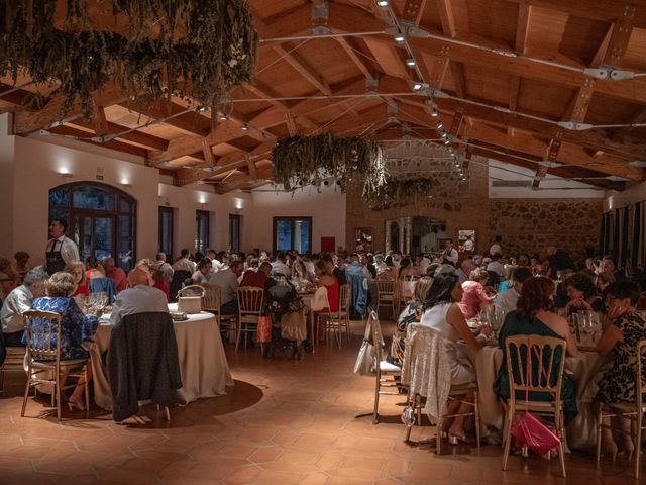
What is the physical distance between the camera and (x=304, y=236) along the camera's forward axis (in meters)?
20.3

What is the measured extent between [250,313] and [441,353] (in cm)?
416

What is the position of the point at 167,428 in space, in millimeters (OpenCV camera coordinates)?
(-1206, 1441, 4848)

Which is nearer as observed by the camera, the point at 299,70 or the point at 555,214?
the point at 299,70

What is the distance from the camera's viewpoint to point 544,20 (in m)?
6.57

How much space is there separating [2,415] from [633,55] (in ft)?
23.2

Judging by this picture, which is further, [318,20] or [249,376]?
[318,20]

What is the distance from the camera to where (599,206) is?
17766mm

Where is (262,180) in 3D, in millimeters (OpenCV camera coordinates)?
(-1848, -1910, 19281)

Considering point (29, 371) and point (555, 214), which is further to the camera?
point (555, 214)

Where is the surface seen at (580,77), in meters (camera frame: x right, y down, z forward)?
(3.09, -1.97, 7.50)

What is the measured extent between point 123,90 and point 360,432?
301 centimetres

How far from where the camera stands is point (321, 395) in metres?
5.91

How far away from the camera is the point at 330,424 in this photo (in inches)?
196

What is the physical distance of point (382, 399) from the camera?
5.83 m

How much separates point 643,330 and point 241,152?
12.6 m

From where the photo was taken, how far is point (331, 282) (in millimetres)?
8508

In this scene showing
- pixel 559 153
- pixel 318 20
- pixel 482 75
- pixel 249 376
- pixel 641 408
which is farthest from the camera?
pixel 559 153

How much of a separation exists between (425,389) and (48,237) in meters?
7.71

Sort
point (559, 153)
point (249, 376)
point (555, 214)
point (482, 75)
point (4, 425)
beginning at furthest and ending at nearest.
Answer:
point (555, 214) → point (559, 153) → point (482, 75) → point (249, 376) → point (4, 425)

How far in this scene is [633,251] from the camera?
1182cm

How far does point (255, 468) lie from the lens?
402cm

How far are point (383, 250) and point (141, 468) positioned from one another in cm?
1617
